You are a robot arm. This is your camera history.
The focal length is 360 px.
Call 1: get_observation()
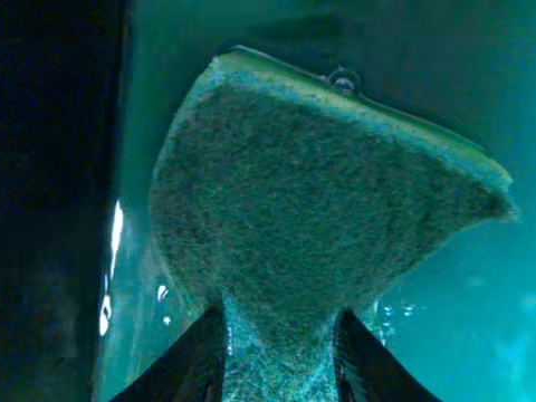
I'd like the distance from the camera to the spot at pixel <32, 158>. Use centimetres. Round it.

Approx. 7 cm.

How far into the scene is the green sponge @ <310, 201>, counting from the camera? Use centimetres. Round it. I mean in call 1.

Approx. 8 cm.

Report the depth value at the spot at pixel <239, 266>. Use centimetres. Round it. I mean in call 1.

Approx. 9 cm.

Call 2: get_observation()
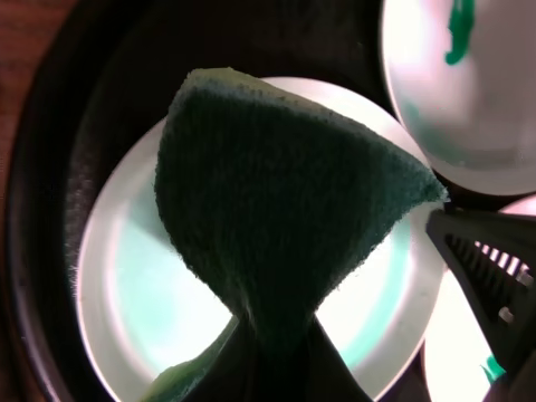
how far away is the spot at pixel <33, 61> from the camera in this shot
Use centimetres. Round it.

Approx. 15 cm.

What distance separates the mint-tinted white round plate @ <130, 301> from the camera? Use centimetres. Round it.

Approx. 17 cm.

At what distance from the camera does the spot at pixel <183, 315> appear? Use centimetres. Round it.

Approx. 18 cm.

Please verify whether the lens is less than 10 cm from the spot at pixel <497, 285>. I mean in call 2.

No.

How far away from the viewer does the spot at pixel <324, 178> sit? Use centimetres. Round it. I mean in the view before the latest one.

Approx. 8 cm.

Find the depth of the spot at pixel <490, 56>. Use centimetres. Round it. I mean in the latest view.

Approx. 21 cm.

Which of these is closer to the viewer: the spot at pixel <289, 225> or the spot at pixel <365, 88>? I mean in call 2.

The spot at pixel <289, 225>.

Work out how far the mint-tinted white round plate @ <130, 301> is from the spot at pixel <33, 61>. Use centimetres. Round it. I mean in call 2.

Approx. 11 cm.

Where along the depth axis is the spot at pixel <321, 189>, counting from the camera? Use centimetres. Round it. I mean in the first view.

Approx. 8 cm.

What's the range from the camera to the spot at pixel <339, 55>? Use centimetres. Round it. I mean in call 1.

Approx. 8 cm.

